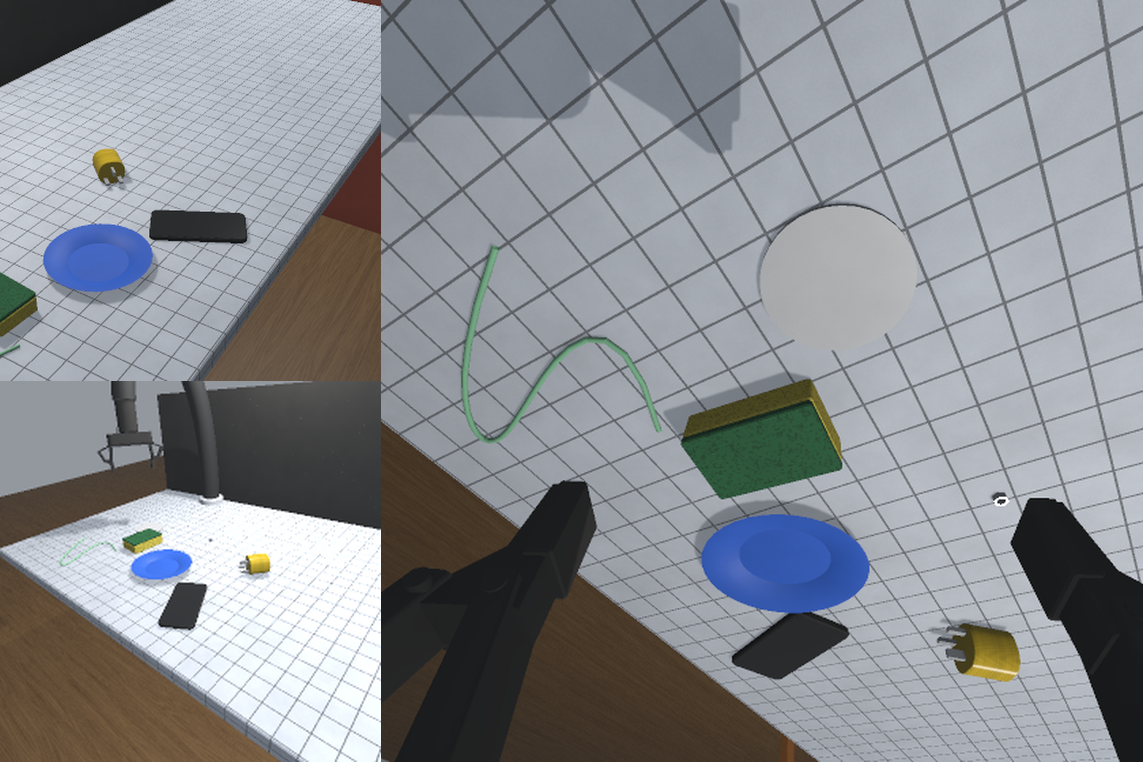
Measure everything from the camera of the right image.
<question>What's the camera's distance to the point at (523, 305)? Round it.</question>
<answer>0.30 m</answer>
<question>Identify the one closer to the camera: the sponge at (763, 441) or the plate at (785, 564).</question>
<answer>The sponge</answer>
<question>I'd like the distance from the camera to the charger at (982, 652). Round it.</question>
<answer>0.44 m</answer>
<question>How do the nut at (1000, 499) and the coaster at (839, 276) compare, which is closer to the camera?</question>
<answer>The coaster</answer>
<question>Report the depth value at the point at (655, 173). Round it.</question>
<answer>0.25 m</answer>
